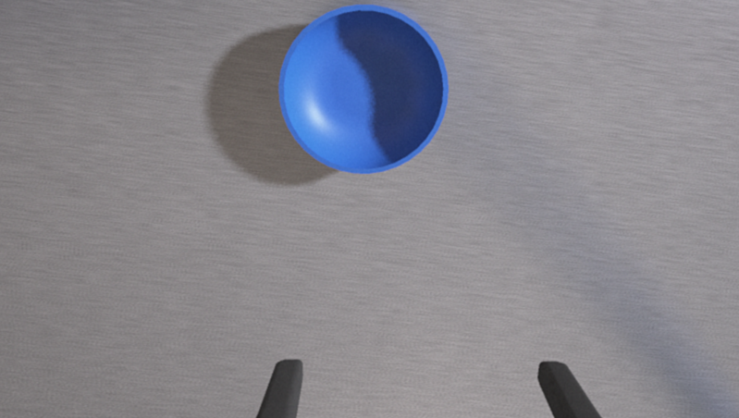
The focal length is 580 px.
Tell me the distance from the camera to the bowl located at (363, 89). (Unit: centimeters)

35.0

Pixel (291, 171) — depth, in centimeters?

37.4

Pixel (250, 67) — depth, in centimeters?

34.7

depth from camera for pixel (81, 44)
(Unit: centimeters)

34.0

